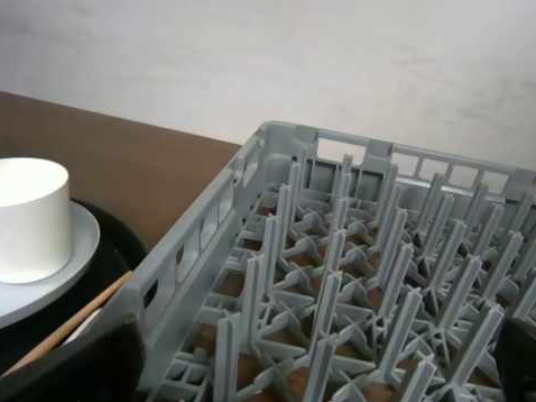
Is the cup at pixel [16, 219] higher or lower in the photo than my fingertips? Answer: The cup at pixel [16, 219] is higher in the photo.
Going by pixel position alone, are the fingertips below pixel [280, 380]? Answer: No.
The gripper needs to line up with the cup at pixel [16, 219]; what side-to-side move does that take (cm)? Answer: Lining my fingers up with the cup at pixel [16, 219] takes a sideways move of 21.1 cm to the left.
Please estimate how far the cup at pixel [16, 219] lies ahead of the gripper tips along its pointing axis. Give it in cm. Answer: The axial distance from the jaws to the cup at pixel [16, 219] is 15.2 cm.
